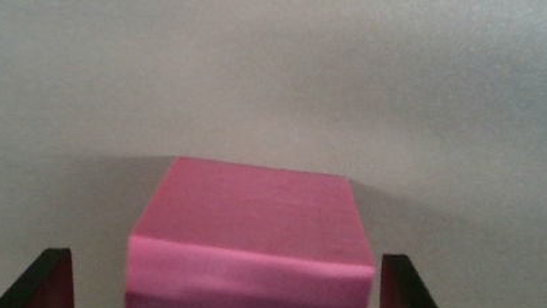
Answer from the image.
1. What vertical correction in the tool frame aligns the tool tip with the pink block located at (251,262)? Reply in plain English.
Looking through the wrist camera, the vertical separation between the gripper's forward line and the pink block located at (251,262) is 2.4 cm up.
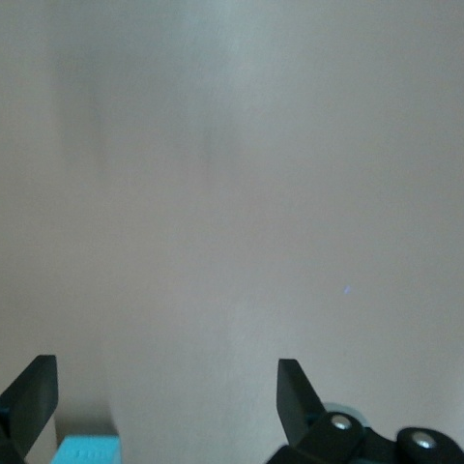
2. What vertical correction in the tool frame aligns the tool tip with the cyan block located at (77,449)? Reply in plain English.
Looking through the wrist camera, the vertical separation between the gripper's forward line and the cyan block located at (77,449) is 16.9 cm down.
